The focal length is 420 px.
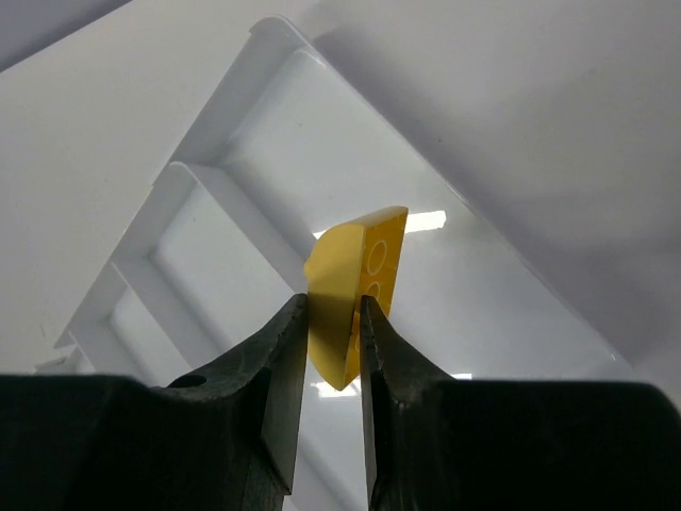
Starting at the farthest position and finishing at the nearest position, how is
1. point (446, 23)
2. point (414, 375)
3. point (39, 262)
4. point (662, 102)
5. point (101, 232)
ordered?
1. point (39, 262)
2. point (101, 232)
3. point (446, 23)
4. point (662, 102)
5. point (414, 375)

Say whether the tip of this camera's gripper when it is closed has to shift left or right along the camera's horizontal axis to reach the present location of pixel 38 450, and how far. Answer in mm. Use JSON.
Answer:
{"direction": "left", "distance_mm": 18}

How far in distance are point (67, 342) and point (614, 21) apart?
42.1 cm

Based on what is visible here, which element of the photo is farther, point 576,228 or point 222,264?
point 222,264

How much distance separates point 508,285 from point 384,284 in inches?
3.67

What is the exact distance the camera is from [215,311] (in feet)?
0.994

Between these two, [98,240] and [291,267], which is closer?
[291,267]

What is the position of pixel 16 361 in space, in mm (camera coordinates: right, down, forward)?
(-334, 108, 415)

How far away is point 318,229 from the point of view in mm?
264

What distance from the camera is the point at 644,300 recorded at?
203 mm

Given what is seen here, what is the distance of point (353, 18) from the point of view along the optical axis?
0.244 metres

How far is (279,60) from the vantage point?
246 mm

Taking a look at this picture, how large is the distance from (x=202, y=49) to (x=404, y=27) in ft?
0.462

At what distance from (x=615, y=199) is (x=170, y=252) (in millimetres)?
288

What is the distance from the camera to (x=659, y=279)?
20.0cm

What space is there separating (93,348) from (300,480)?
19.3cm

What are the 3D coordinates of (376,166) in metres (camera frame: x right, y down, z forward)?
(0.016, -0.051, 0.245)

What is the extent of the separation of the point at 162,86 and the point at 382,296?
0.796 ft

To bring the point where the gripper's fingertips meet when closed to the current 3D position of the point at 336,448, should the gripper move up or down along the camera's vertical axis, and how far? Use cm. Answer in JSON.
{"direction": "down", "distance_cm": 11.0}

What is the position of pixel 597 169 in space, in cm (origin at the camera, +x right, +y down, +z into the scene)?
(12.3, -4.1, 20.5)

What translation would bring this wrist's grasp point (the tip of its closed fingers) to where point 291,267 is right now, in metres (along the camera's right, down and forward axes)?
(-0.032, -0.009, 0.118)

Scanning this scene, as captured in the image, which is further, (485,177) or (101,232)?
(101,232)

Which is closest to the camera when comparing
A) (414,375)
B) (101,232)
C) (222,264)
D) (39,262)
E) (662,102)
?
(414,375)

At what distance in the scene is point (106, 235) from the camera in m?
0.344

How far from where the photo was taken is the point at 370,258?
0.146 meters

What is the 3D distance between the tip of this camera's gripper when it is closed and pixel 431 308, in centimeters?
10.7

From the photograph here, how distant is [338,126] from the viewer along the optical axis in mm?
252
